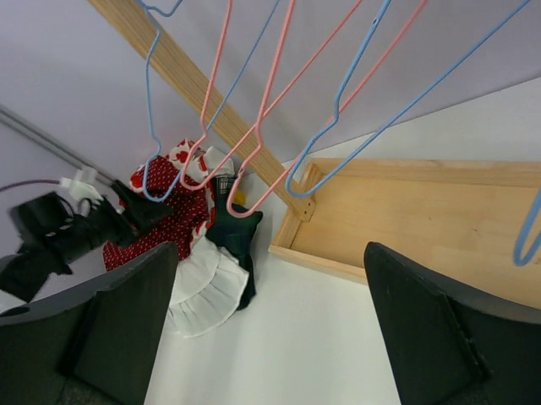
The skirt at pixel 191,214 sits 0.736 m from the camera.
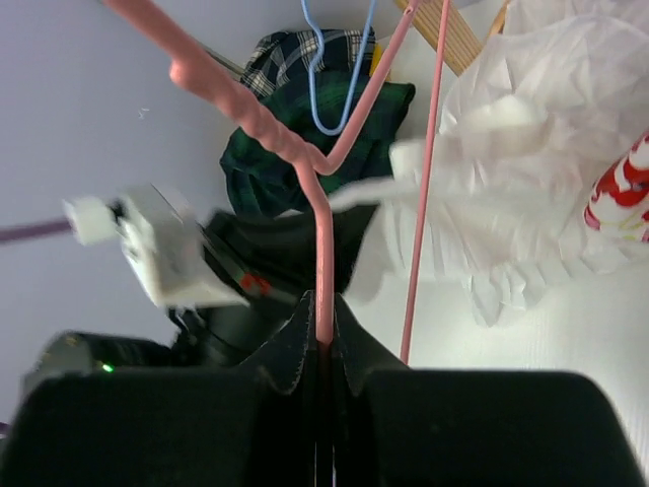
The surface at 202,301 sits 0.214 m from the camera.
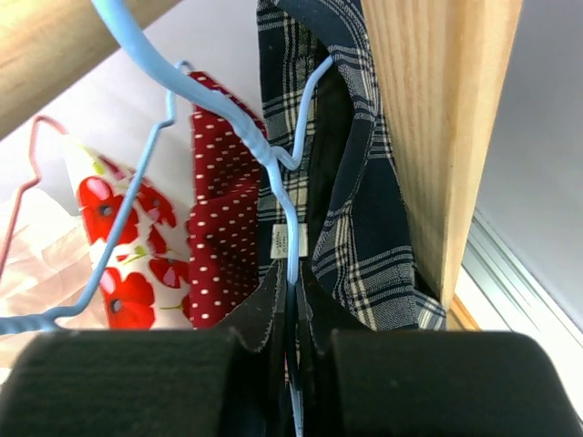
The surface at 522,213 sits 0.475 m from the camera.
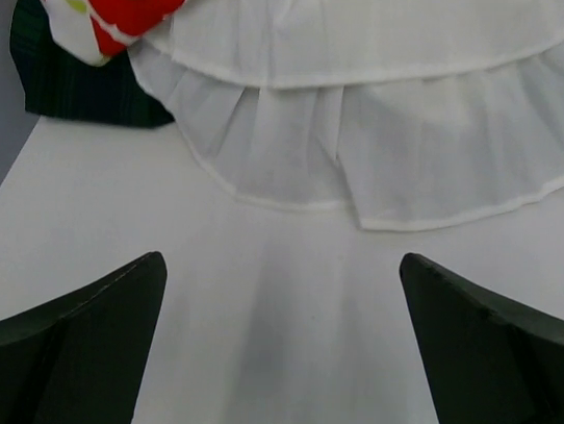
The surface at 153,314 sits 0.138 m from the camera.
